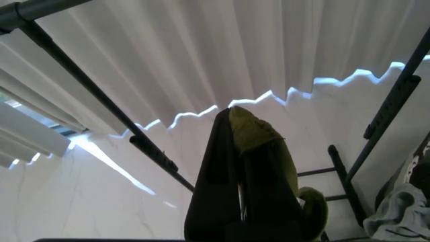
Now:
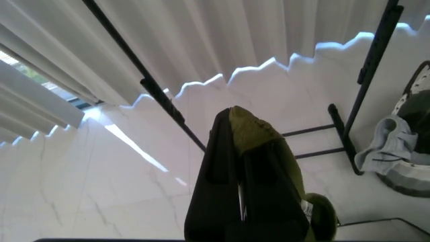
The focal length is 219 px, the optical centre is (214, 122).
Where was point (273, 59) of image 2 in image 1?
[270, 92]
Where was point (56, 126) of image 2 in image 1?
[38, 153]
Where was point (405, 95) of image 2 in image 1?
[416, 157]
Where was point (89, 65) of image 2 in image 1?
[76, 96]
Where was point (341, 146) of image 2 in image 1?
[343, 193]
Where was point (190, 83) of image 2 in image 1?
[184, 113]
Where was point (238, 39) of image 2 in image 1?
[235, 73]
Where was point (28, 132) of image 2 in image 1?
[6, 160]
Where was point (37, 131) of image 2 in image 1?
[16, 159]
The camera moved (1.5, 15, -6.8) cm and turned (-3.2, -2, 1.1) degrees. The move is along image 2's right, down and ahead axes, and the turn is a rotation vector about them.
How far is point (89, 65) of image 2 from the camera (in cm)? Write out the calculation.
Same point in image 1: (76, 96)
Lens distortion: small
Without the rotation = (76, 96) rotated by (3.2, 2, -1.1) degrees = (85, 87)
Shift in y = 87 - 65 = 22 px
Pixels from centre = 87 - 122 = -35 px
Depth = (focal length · move down - pixels from centre · move ahead) / shift = (219 · 15 - (-35) · (-6.8)) / 22 = (3285 - 238) / 22 = 3047 / 22 = 138.5 cm
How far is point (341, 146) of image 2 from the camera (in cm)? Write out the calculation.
Same point in image 1: (343, 193)
Lens distortion: small
Without the rotation = (343, 193) rotated by (3.2, 2, -1.1) degrees = (353, 179)
Shift in y = 179 - 146 = 33 px
Pixels from centre = 179 - 122 = 57 px
Depth = (focal length · move down - pixels from centre · move ahead) / shift = (219 · 15 - 57 · (-6.8)) / 33 = (3285 - (-387.6)) / 33 = 3672.6 / 33 = 111.3 cm
